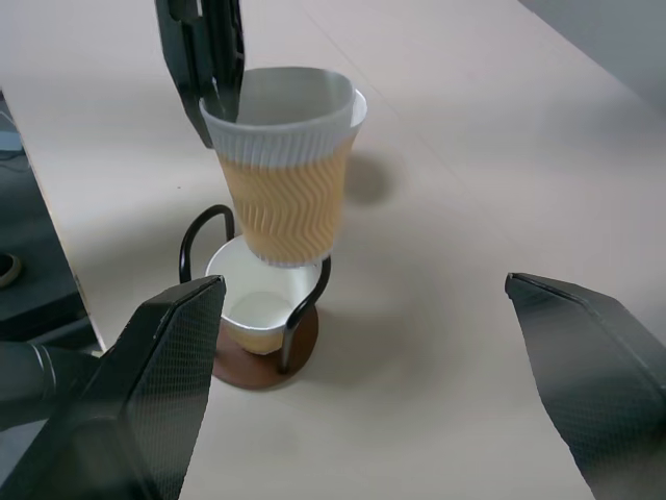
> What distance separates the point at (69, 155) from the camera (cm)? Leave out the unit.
42.3
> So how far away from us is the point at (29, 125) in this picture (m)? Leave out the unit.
0.435
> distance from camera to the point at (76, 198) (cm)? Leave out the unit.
39.8
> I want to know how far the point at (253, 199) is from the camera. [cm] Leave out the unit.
19.8
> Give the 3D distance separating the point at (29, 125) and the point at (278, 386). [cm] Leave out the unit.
38.5
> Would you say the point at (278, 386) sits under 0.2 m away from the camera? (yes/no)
no
